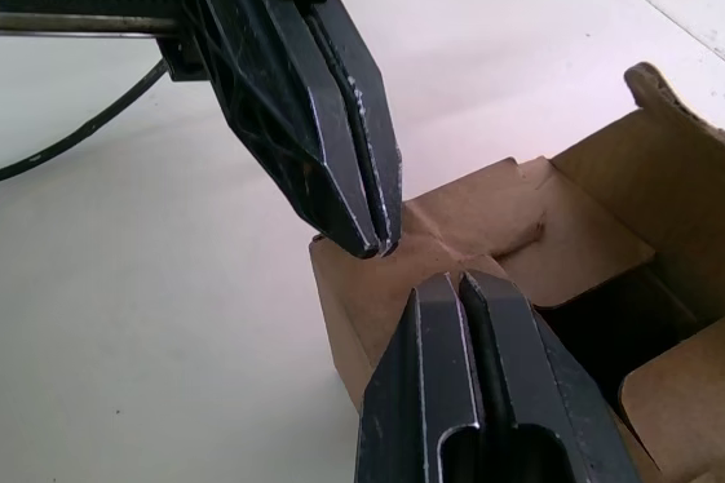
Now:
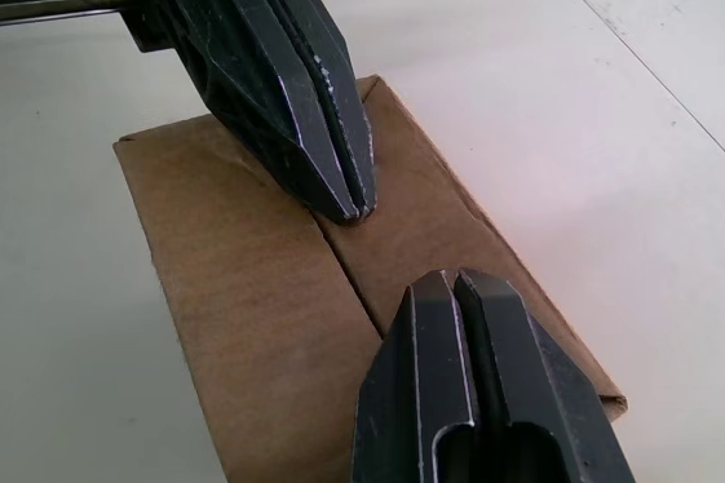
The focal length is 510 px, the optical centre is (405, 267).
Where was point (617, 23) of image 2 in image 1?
out of view
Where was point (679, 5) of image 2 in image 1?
out of view
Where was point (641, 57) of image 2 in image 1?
out of view
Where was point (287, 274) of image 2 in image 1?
hidden
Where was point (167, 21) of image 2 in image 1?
on the gripper
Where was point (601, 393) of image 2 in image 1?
on the gripper
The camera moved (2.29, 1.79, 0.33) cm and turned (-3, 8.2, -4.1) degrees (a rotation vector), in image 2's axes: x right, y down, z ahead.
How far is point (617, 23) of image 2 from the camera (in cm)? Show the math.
In image 1: out of view, so can't triangulate
Estimated depth ≈ 28.3 cm
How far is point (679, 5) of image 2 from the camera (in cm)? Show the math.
In image 1: out of view, so can't triangulate
Estimated depth ≈ 30.3 cm
